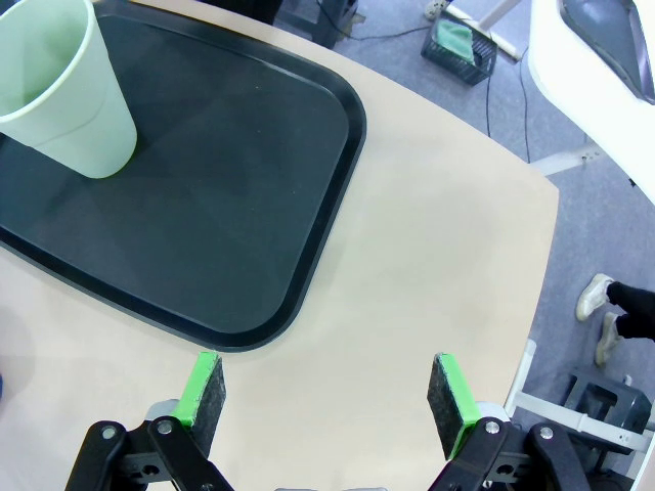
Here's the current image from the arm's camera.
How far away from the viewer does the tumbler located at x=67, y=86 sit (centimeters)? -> Approximately 13.3 centimeters
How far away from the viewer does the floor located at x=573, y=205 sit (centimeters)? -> Approximately 151.7 centimeters
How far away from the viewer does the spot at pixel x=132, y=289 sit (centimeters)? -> Approximately 27.7 centimeters
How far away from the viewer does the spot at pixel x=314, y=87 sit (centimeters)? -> Approximately 32.4 centimeters
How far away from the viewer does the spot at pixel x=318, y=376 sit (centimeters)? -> Approximately 31.4 centimeters
